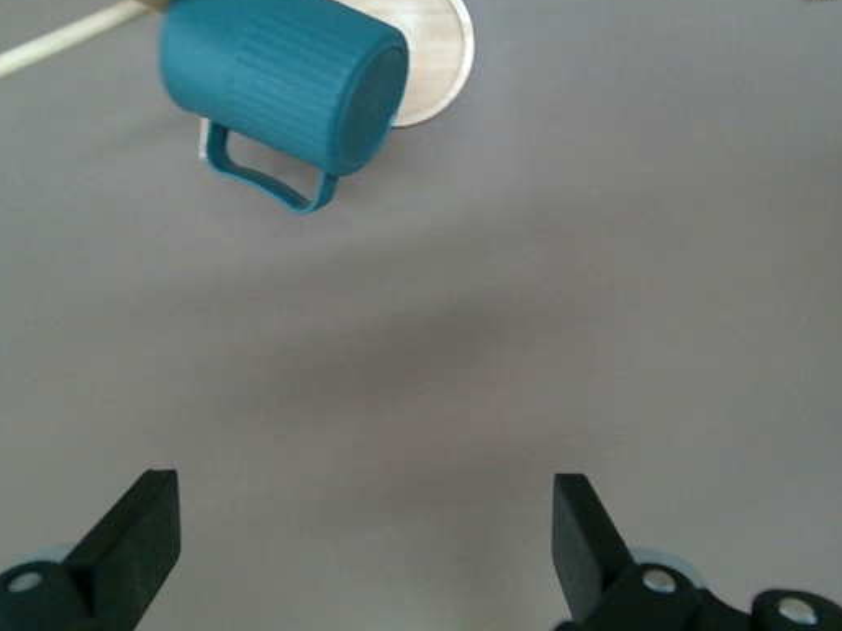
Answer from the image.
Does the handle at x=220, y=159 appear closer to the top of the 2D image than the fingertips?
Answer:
yes
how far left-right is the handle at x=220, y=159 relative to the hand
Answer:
left by 11.3 cm
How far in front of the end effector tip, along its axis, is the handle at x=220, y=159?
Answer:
25.8 cm
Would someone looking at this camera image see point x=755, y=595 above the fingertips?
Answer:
no
